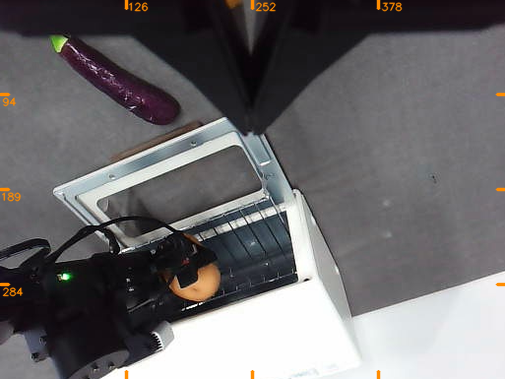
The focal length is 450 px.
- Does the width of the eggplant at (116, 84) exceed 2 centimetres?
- yes
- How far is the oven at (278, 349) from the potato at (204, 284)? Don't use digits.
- fourteen centimetres
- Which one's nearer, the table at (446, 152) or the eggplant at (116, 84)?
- the eggplant
